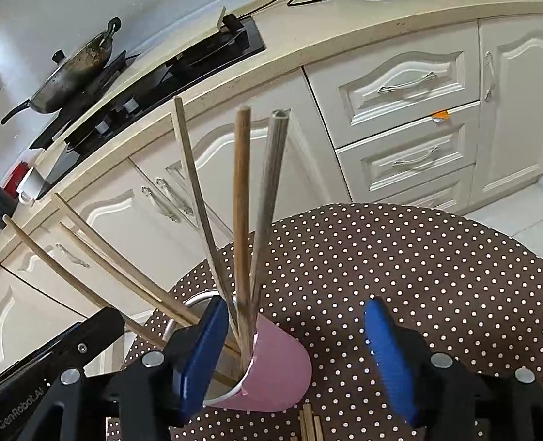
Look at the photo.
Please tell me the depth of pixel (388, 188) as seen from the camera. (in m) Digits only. 0.758
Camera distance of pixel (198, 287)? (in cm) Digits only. 35.4
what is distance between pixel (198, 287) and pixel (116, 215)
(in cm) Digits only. 47.4
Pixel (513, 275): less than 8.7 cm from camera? no
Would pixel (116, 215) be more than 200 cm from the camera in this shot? no
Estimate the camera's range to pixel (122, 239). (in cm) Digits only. 76.8
